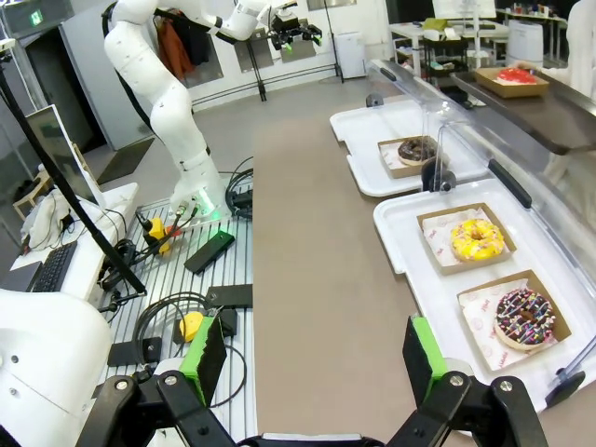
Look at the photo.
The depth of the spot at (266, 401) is 426 mm.
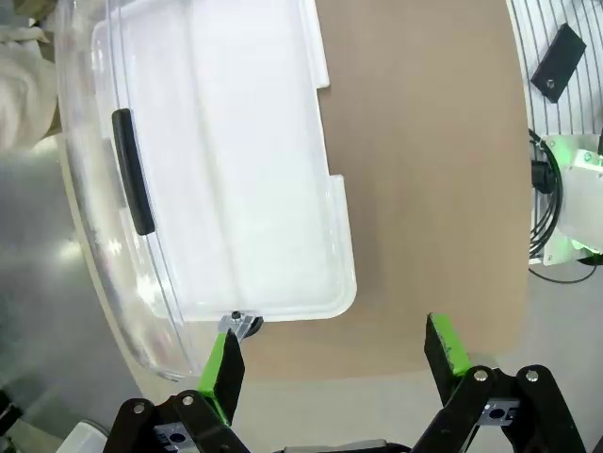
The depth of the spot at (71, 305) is 1651 mm.
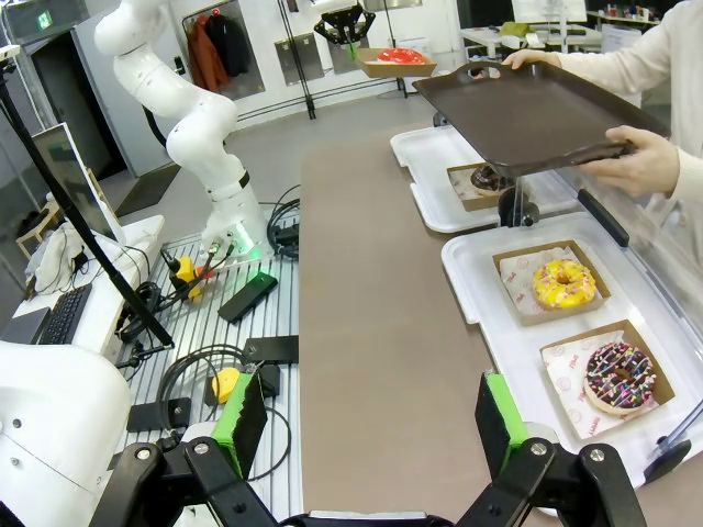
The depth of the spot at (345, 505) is 389 mm.
